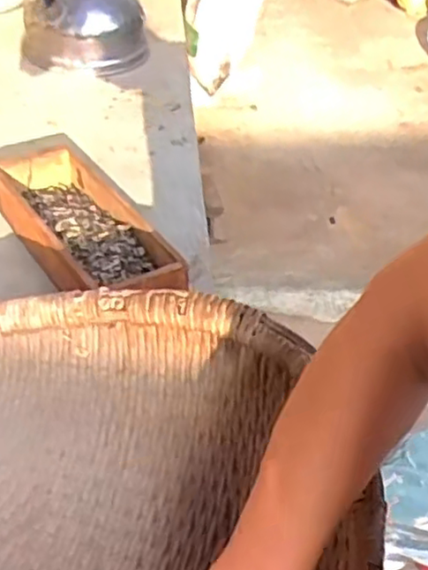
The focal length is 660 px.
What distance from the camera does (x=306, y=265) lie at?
203.3 cm

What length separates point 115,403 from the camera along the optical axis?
1.971ft

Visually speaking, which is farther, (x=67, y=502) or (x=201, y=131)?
(x=201, y=131)

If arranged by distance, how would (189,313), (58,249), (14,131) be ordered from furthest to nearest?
(14,131) → (58,249) → (189,313)

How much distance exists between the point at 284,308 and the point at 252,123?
1.16 metres

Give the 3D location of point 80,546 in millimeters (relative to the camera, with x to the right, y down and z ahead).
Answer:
(-112, 220, 540)

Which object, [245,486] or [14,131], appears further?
[14,131]

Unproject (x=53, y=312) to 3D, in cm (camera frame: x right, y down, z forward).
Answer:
(-14.0, 2.6, 59.0)

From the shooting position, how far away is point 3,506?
560 mm

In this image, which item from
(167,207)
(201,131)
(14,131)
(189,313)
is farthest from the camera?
(201,131)

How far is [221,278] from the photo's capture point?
1915 mm

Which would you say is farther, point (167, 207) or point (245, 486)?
point (167, 207)

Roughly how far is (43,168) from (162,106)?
33.2 centimetres

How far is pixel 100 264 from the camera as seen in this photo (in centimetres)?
76.6

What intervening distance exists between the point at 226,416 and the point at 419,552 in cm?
79.5

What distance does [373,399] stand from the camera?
37.4cm

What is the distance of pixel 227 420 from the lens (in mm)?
580

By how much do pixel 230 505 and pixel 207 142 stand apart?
83.35 inches

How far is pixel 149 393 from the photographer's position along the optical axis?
0.60 meters

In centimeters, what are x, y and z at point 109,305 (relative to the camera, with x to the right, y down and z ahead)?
(-9.0, 1.9, 58.6)

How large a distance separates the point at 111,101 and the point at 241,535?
93.4 centimetres

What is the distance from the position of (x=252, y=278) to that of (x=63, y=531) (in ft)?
4.71

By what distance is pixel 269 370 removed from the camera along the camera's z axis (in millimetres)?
546
